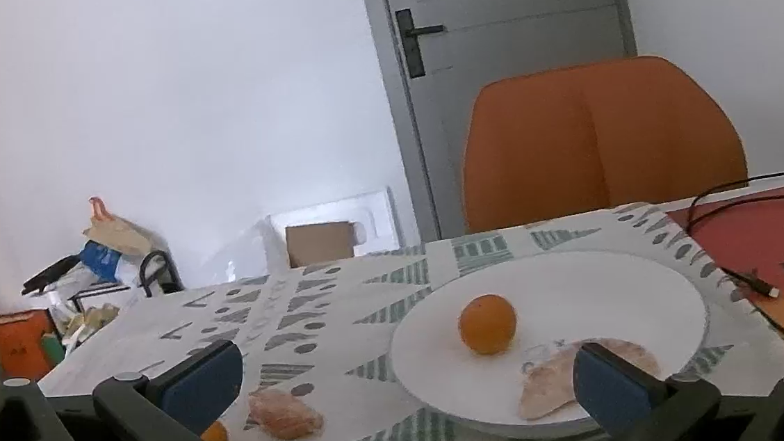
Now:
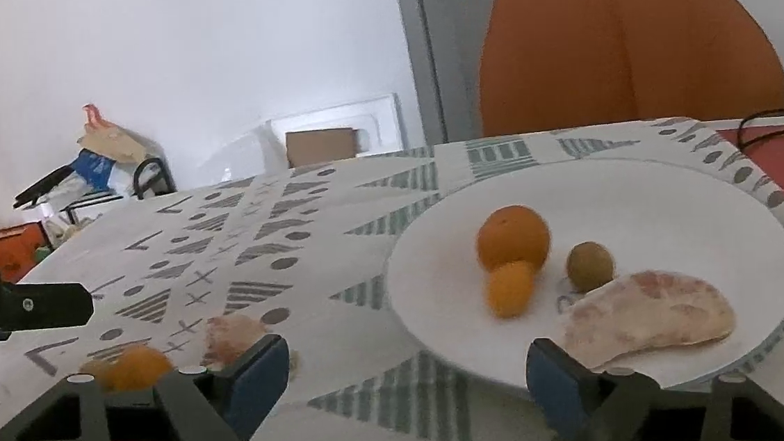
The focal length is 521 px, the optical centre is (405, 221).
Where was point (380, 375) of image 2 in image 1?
[389, 428]
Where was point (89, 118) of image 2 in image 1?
[95, 211]
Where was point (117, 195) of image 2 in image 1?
[124, 285]
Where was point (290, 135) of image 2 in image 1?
[289, 230]
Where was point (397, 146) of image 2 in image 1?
[393, 239]
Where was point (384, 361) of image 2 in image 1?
[391, 417]
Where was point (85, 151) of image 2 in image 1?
[91, 243]
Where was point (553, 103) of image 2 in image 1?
[531, 197]
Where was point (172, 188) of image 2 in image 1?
[176, 280]
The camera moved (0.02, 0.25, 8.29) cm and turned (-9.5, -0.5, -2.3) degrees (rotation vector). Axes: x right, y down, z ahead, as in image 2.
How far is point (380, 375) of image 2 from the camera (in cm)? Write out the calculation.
In image 1: (389, 428)
Lens distortion: too large to triangulate
Estimated depth ≈ 23.9 cm
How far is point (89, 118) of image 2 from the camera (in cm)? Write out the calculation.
In image 1: (95, 211)
Lens distortion: too large to triangulate
Estimated depth ≈ 173.9 cm
